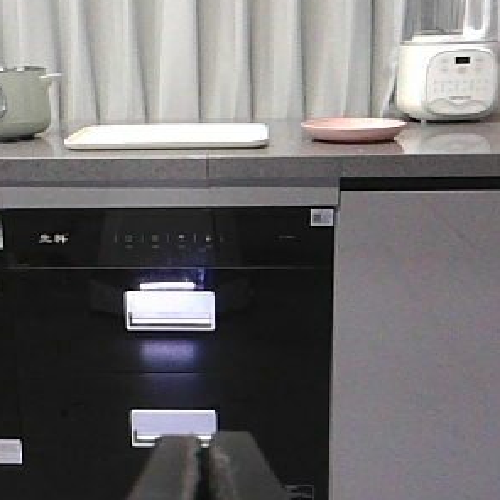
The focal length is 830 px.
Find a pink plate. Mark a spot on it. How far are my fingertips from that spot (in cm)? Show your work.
Where the fingertips would meet: at (205, 495), depth ≈ 12.0 cm
Pink plate: at (350, 130), depth ≈ 150.0 cm
Ahead = object depth − fingertip depth = 150.0 − 12.0 = 138.0 cm
Right of the fingertips ≈ 26.2 cm
Down from the fingertips ≈ -31.1 cm
Total distance = √(ahead² + right² + down²) = √(138.0² + 26.2² + (-31.1)²) = 143.9 cm
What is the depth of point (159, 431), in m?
1.588
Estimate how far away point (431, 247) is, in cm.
144.0
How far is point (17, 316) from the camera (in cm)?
152.9
